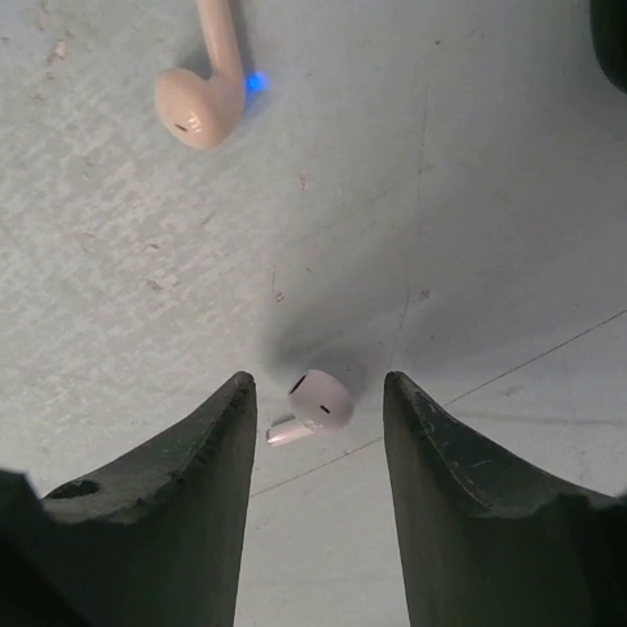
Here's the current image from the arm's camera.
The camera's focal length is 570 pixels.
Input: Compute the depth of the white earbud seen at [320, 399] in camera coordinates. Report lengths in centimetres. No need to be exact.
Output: approximately 15 centimetres
